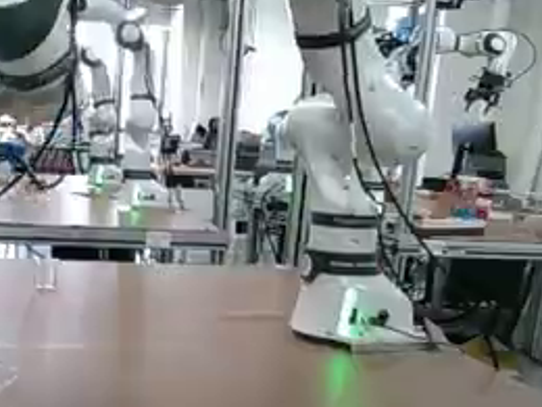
Question: point (347, 364) further than 0.7 m from cam
Reply YES or NO.
Answer: YES

Question: Which is the closer of the two, point (190, 236) or point (505, 230)?
Answer: point (190, 236)

Question: Depth estimate for point (311, 178), please.
Answer: about 1.36 m

Question: Now determine: point (3, 15) or point (382, 289), which is farther from the camera?
Answer: point (382, 289)

Question: what's the real distance point (382, 289) to point (57, 218)
Answer: about 1.63 m

Question: distance from camera to point (57, 218)?
Answer: about 2.72 m

